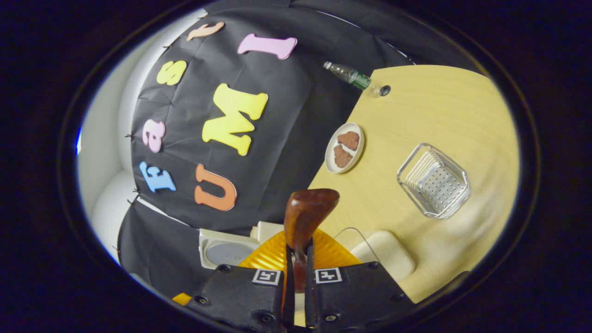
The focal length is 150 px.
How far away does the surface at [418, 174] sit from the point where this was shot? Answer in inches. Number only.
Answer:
8.6
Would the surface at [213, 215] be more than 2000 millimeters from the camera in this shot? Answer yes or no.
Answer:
No.
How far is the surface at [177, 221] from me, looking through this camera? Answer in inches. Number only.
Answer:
28.7
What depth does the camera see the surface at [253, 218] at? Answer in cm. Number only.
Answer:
84.9
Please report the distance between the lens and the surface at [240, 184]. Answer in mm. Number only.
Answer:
793
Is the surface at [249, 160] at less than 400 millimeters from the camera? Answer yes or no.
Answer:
No.
